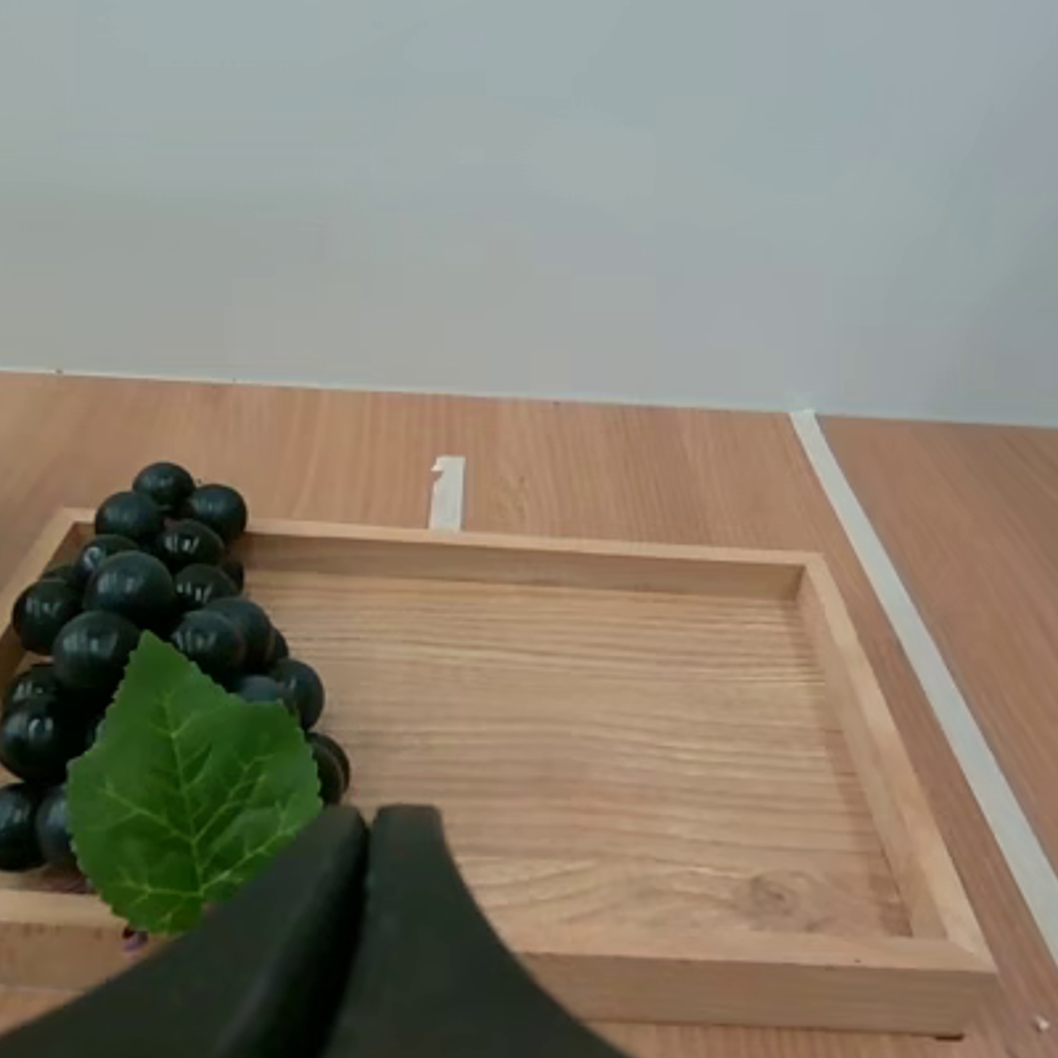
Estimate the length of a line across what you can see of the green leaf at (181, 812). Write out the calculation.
Real size: about 5.0 cm
Edge pixels: (123, 917), (243, 702)
Size in the image = sqrt((243 - 123)^2 + (917 - 702)^2) = 246 px
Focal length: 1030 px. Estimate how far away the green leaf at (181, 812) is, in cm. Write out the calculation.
Distance from the camera = focal length * real size / size in the image = 1030 * 5.0 / 246 = 20.9 cm
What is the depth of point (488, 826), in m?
0.267
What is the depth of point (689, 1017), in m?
0.232
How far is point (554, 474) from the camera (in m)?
0.431
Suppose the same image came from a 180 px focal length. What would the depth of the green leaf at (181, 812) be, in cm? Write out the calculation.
Distance from the camera = focal length * real size / size in the image = 180 * 5.0 / 246 = 3.7 cm
